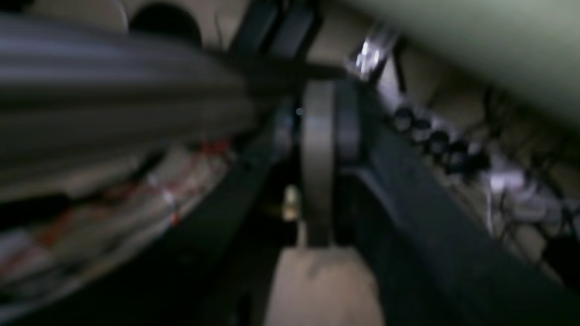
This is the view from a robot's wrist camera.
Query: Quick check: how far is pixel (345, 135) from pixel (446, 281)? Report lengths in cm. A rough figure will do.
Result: approx. 4cm
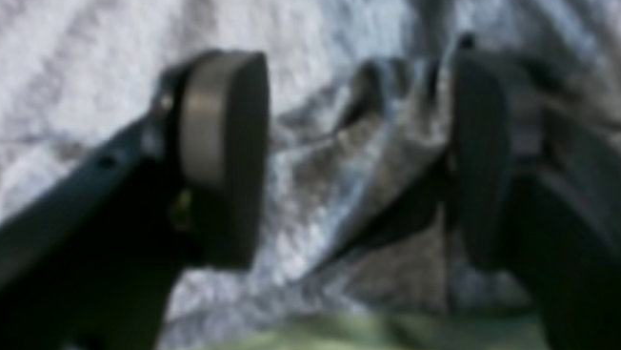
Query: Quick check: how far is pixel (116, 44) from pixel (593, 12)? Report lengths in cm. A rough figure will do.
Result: approx. 16cm
